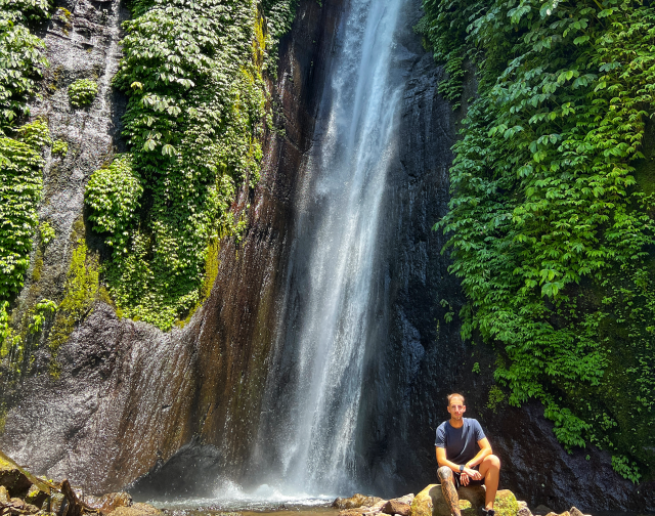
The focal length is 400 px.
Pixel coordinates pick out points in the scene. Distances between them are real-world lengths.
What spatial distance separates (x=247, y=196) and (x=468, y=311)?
575cm

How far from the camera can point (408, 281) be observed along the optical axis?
10.3 meters

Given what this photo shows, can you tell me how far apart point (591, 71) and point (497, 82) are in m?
1.82

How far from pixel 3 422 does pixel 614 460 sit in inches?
366

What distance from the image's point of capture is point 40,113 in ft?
23.7

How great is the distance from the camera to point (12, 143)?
6.61 m

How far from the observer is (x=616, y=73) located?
274 inches

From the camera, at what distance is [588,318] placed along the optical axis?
684 cm

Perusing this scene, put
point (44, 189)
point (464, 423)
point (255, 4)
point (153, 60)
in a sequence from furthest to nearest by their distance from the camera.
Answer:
point (255, 4) → point (153, 60) → point (44, 189) → point (464, 423)

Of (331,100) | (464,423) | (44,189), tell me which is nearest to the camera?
(464,423)

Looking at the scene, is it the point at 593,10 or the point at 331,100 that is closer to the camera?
the point at 593,10

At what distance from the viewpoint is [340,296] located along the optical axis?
37.1 ft

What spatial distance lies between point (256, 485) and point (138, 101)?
852 centimetres

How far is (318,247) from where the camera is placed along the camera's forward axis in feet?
39.1

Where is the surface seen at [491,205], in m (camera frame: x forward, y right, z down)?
(8.54, 3.49, -1.12)

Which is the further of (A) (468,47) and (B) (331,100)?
(B) (331,100)

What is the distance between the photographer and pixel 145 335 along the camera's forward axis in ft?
24.2

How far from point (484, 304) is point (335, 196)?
6230 mm

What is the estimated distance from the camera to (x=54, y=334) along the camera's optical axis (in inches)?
255

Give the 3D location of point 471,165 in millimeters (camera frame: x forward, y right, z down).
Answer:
(8969, 3209, -2067)

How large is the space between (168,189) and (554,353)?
7806mm

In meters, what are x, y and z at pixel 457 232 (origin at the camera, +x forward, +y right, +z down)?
(8.91, 2.89, -0.56)

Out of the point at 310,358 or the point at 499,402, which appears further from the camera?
the point at 310,358
